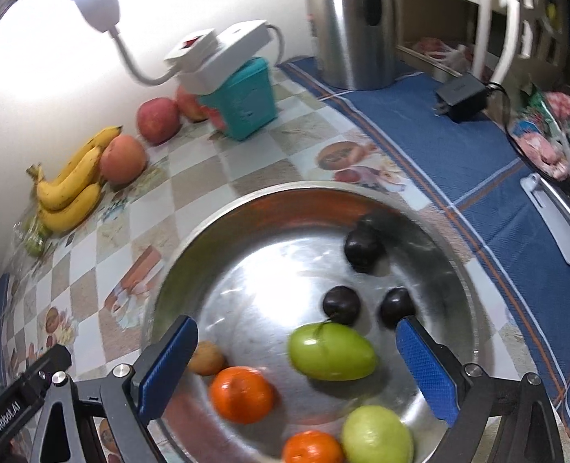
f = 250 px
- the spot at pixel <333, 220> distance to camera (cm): 19.3
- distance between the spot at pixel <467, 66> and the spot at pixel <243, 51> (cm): 42.2
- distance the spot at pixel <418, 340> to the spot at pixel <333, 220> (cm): 12.4
